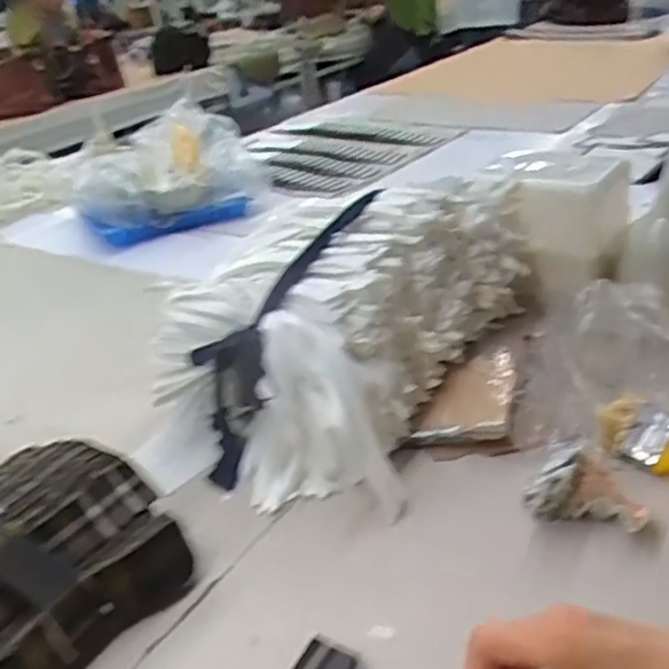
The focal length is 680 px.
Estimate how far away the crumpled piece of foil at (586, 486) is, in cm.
50.3
